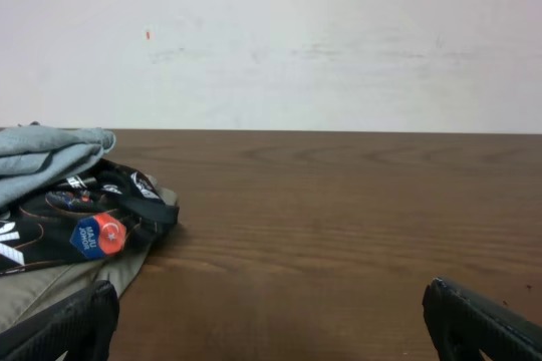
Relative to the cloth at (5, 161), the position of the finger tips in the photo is lower.
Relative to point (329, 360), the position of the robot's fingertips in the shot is higher.
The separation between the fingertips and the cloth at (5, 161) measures 0.26 m.
